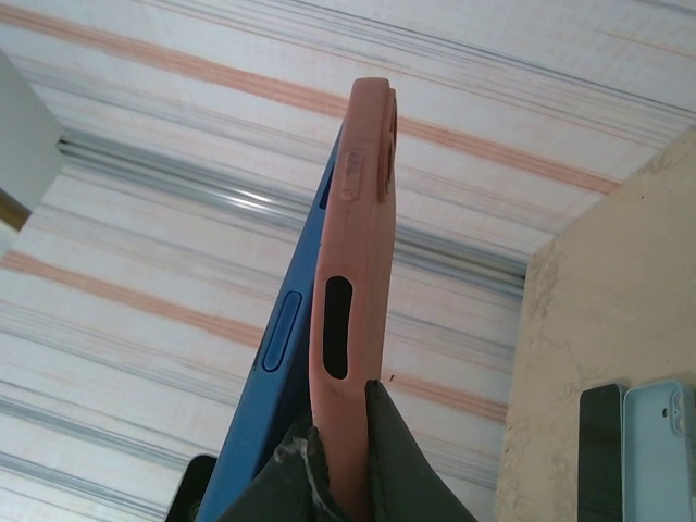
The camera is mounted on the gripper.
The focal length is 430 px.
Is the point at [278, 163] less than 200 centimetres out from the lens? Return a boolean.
True
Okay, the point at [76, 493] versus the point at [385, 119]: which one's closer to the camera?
The point at [385, 119].
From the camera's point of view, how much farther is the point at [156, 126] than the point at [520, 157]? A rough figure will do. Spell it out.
Nineteen centimetres.
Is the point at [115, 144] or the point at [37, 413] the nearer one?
The point at [37, 413].
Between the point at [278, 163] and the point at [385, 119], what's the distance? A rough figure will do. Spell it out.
Sixty-six centimetres.
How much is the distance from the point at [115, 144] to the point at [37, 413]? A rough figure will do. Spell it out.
Fifty-one centimetres.
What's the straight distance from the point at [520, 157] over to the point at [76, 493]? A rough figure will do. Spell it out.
Eighty-two centimetres.
